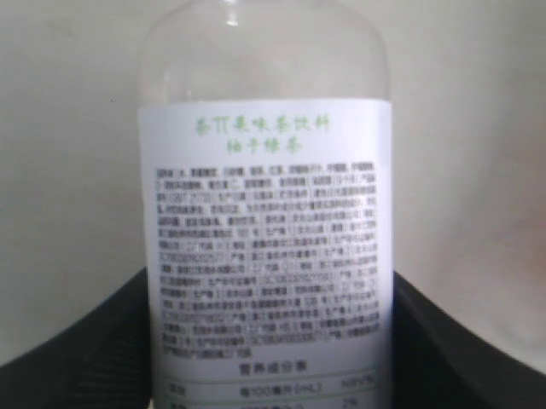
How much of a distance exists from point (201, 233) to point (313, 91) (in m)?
0.04

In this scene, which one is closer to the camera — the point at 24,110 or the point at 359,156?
the point at 359,156

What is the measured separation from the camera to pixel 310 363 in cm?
8.6

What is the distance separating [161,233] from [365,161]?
0.04 metres

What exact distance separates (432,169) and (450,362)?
0.336ft

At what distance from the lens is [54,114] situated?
153 mm

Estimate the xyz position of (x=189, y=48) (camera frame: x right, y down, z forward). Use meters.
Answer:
(-0.017, -0.029, 0.088)

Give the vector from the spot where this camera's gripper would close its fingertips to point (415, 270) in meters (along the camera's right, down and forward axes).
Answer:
(0.056, 0.002, 0.048)

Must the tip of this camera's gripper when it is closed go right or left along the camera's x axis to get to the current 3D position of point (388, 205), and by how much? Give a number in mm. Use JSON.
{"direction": "right", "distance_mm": 24}

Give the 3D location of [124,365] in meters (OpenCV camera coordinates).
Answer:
(-0.029, 0.036, 0.084)

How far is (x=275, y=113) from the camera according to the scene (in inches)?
3.25

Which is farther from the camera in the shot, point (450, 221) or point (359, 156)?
point (450, 221)

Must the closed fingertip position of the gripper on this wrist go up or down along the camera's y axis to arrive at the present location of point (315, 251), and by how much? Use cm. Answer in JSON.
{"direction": "up", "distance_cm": 1.8}

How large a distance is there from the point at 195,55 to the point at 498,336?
165mm

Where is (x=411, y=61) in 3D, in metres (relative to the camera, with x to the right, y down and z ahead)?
(0.052, -0.046, 0.158)

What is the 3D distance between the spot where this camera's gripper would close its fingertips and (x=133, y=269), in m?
0.07

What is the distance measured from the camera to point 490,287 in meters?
0.17

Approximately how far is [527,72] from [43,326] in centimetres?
20.9

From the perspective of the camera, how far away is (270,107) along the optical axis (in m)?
0.08

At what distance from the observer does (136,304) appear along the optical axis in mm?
92

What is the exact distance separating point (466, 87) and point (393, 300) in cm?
9.9

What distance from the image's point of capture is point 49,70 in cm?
15.1

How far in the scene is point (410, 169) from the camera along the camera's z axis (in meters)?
0.16

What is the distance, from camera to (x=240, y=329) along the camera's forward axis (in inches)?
3.35

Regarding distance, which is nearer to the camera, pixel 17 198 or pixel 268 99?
pixel 268 99
